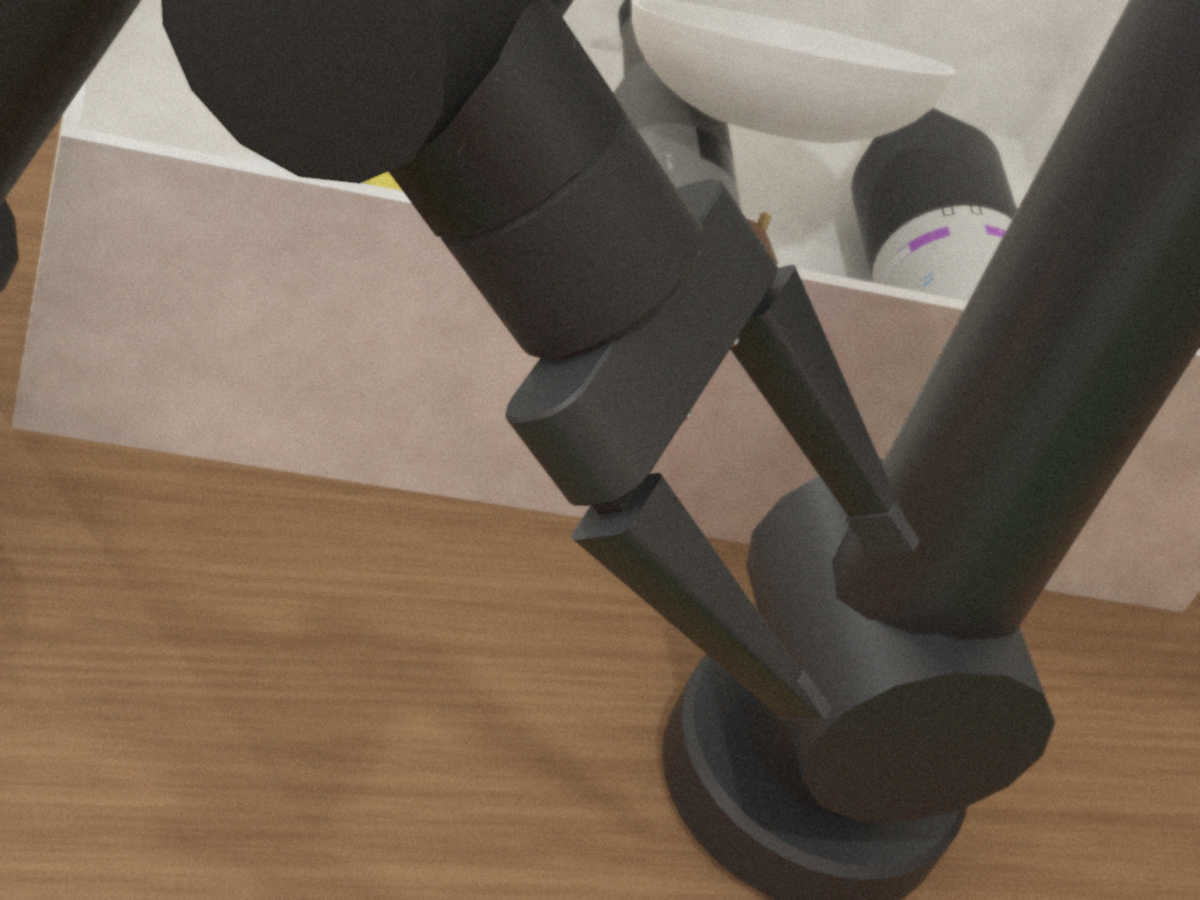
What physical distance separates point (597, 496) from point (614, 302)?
0.186 feet

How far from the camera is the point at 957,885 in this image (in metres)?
0.954

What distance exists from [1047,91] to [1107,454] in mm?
652

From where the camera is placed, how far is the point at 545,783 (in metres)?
0.923

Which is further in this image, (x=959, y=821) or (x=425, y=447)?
(x=425, y=447)

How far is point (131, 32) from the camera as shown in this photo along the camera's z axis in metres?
1.191

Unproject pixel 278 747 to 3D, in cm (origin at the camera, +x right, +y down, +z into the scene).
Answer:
(-13.4, 12.4, 89.4)

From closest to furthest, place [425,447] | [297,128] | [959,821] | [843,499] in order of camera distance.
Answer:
[297,128] < [843,499] < [959,821] < [425,447]

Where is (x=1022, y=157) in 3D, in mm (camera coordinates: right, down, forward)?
(272, -188, 1383)

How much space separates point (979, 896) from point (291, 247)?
0.414m

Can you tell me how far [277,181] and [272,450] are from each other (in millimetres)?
158

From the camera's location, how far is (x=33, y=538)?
0.930m

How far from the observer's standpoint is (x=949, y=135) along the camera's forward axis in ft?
3.965

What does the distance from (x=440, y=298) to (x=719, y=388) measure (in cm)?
13.9

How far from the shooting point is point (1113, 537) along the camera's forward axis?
1.081 m

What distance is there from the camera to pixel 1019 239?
2.418 feet

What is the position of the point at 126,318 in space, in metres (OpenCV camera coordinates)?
(-0.204, -0.057, 0.928)

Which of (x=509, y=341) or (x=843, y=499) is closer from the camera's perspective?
(x=843, y=499)

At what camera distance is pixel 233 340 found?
94.1 centimetres

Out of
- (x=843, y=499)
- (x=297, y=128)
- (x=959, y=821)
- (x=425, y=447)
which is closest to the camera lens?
(x=297, y=128)

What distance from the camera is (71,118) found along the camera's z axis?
2.836 feet

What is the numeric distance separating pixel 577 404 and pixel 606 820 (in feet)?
1.170
